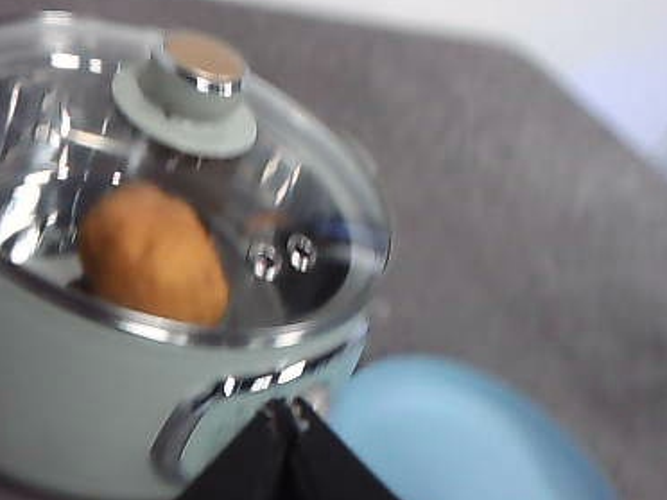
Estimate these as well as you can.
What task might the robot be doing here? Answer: It seems to be handling cookware, perhaps placing or removing the pot's lid, though the photo alone doesn't make it certain.
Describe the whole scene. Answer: A pale green pot with a see-through lid stands on a grey surface, and a rounded orange-brown item can be seen inside it. A light blue round object, perhaps a plate or bowl, is beside the pot. Dark gripper tips show at the bottom edge, and the picture is rather blurry.
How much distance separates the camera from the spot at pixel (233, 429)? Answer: 34.0 centimeters
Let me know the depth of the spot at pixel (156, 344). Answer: 30.3 centimeters
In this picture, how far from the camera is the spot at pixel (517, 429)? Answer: 54.6 centimeters
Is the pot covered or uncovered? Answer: The pot is covered with a clear lid.
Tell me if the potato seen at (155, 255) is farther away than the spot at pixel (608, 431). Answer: no
